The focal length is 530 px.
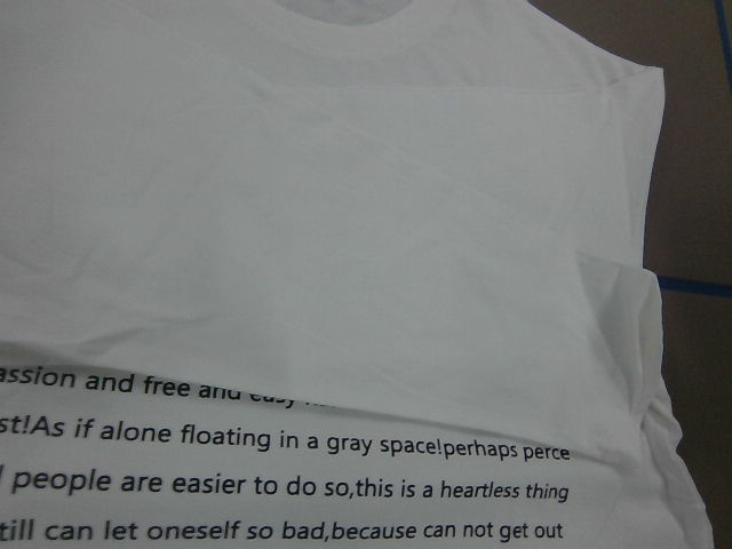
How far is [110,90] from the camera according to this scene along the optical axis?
0.942 feet

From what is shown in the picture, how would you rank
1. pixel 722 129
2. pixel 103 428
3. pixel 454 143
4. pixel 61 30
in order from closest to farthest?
pixel 103 428
pixel 61 30
pixel 454 143
pixel 722 129

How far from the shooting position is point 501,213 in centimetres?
34.9

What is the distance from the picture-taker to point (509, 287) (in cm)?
33.6

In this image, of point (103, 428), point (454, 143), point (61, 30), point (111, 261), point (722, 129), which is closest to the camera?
point (103, 428)

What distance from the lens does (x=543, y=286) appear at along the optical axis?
345 mm

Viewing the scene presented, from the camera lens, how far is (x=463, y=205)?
0.342 meters

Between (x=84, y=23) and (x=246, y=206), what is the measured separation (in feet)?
0.442

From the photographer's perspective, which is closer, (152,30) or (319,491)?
(319,491)

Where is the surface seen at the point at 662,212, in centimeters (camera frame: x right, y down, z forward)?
(22.3, -4.9, 39.9)

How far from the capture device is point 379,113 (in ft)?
1.113

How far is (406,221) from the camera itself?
325 mm

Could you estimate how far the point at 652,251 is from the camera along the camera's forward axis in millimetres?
386

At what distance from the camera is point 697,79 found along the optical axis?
45.3cm

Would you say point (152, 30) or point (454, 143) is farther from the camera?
point (454, 143)

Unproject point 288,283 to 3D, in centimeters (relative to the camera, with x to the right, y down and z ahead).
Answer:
(-4.3, 0.3, 29.1)

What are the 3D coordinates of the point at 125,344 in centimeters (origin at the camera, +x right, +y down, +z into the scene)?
(-11.7, 3.3, 25.8)

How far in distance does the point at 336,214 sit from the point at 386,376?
9.8cm

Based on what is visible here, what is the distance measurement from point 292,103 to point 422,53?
106 mm

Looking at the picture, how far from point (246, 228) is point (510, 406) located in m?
0.184

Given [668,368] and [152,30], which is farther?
[668,368]

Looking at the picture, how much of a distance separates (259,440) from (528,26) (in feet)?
1.160

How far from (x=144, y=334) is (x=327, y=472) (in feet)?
0.376
